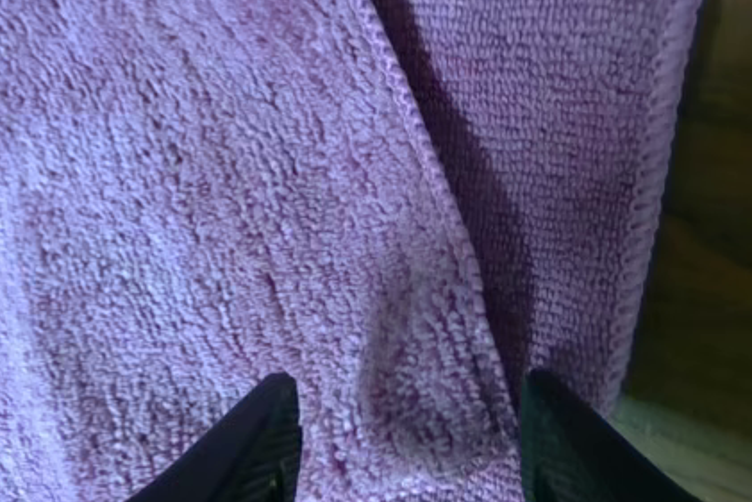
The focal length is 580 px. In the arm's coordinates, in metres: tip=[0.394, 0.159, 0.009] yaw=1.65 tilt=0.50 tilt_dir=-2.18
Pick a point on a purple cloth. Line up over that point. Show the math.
Purple cloth: at (195, 225)
Spot straight below the gripper: (428, 387)
Offset right in the picture ≈ -0.056 m
Offset up in the picture ≈ 0.027 m
Picture right, in the arm's axes = (cos(yaw), sin(yaw)) = (cos(1.65), sin(1.65)) = (-0.079, 0.997)
Picture up, in the arm's axes = (-sin(yaw), cos(yaw)) = (-0.997, -0.079)
Move = offset right × picture right + offset up × picture up = -0.056 × (-0.079, 0.997) + 0.027 × (-0.997, -0.079) = (-0.022, -0.058) m
Goal = tip + move = (0.394, 0.159) + (-0.022, -0.058) = (0.372, 0.101) m
Distance to move = √((-0.022)² + (-0.058)²) = 0.062 m
Already lined up (within 0.02 m)? 0.062 ≥ 0.02, so no
